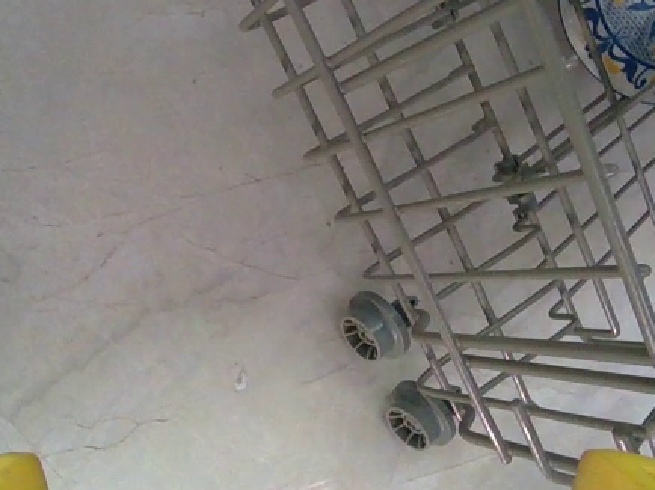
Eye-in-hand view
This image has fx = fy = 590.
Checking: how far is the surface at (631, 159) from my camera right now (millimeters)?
390 mm

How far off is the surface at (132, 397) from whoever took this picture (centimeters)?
23.7 cm

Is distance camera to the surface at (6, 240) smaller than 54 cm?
yep

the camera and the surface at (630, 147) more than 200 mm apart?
yep

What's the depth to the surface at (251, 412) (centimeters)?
26.4 cm

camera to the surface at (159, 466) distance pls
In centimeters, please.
24.0 cm

